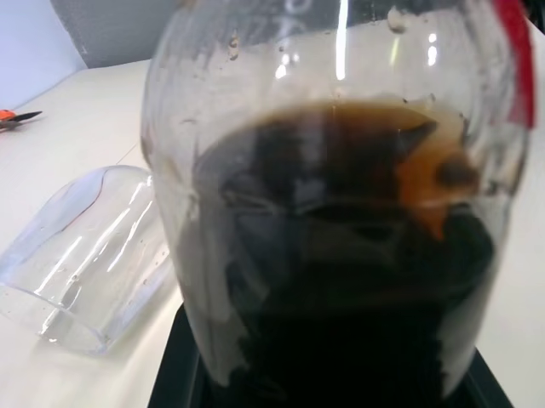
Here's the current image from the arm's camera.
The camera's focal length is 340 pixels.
Which of these two is further from the camera: the spot at pixel (91,49), the spot at pixel (138,337)?
Options: the spot at pixel (91,49) | the spot at pixel (138,337)
the spot at pixel (91,49)

What is the depth value of the spot at pixel (111,236)?
Options: 46.6 cm | 98.2 cm | 22.1 cm
22.1 cm

How far away does the spot at pixel (87,273) sit from the point where this was shot?
Options: 13.2 cm | 20.7 cm
20.7 cm

Depth to the spot at pixel (489,371), please.
Options: 14.6 cm | 6.7 cm
6.7 cm

From the camera, how far is the spot at pixel (128,393)?
Options: 9.6 cm | 15.3 cm | 38.4 cm | 24.2 cm
15.3 cm

How far off is the spot at pixel (13,115) from whoever took this picture?
Options: 53.5 cm | 111.4 cm
53.5 cm

